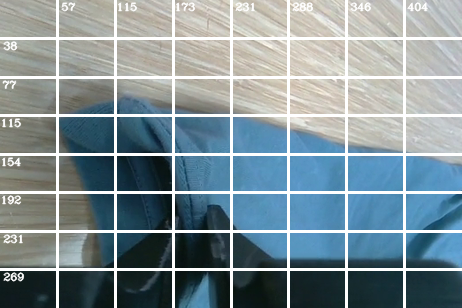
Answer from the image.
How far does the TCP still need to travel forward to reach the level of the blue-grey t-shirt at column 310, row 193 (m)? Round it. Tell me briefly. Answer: The blue-grey t-shirt at column 310, row 193: 0.06 meters.
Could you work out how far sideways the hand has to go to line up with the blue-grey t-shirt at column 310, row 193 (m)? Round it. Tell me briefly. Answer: Should be 0.08 meters right.
